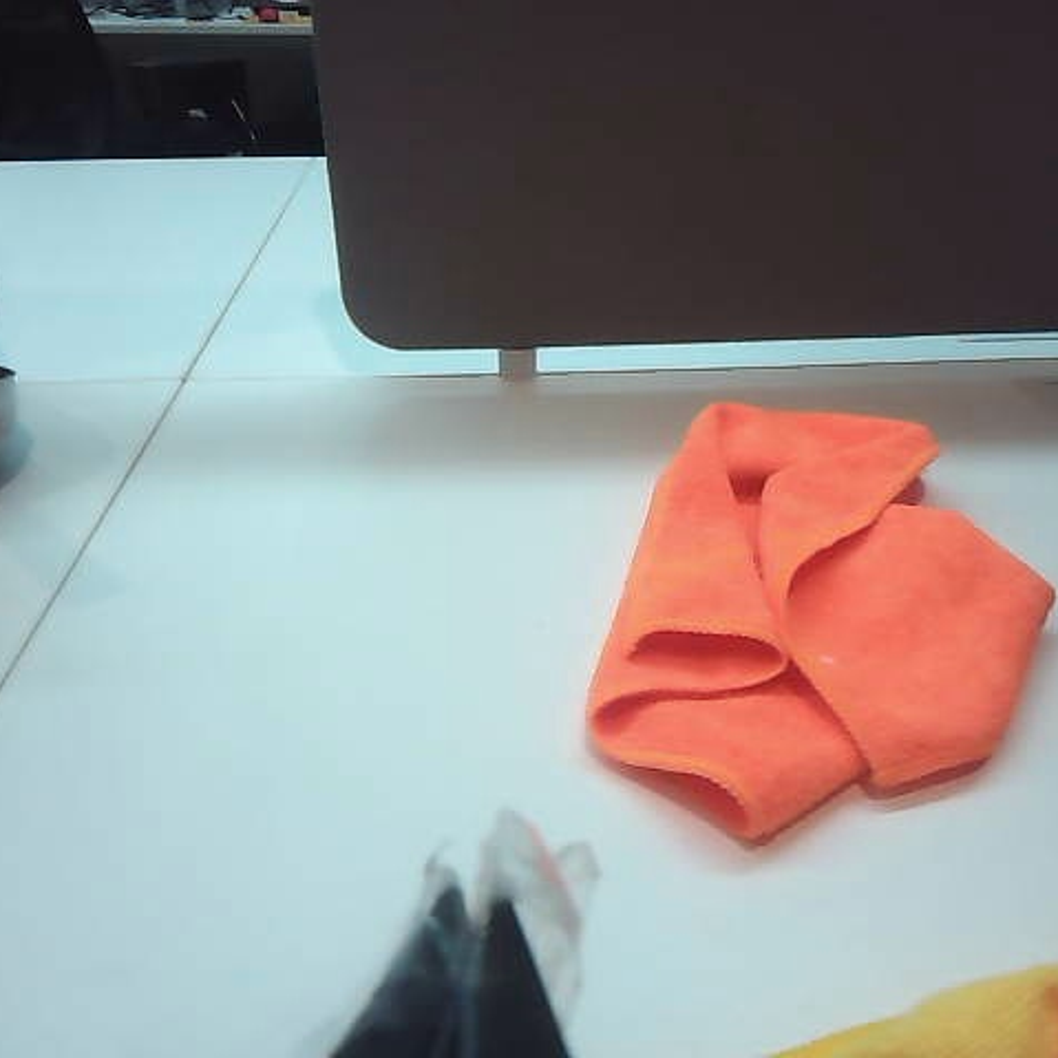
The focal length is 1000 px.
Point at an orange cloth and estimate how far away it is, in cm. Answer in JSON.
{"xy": [818, 637], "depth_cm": 36.5}
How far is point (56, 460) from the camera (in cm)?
51.4
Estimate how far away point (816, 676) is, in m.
0.337
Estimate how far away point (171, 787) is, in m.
0.317
